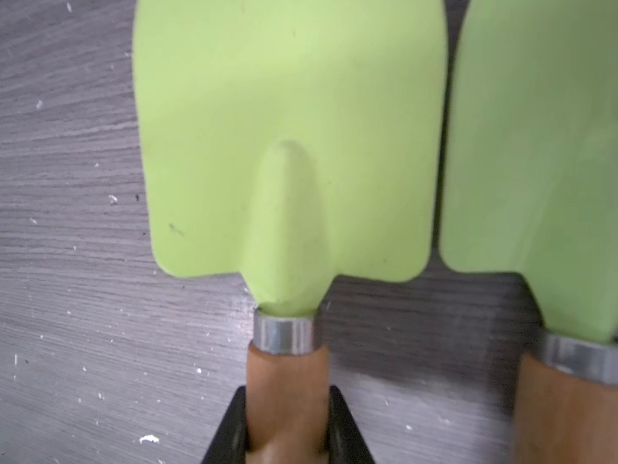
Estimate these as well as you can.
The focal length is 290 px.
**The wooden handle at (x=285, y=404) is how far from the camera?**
72 mm

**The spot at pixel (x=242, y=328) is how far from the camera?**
117 mm

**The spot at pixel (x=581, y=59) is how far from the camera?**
68 mm

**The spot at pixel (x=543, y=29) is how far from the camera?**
68 mm

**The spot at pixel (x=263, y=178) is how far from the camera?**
76 mm

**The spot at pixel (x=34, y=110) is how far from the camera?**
122 mm

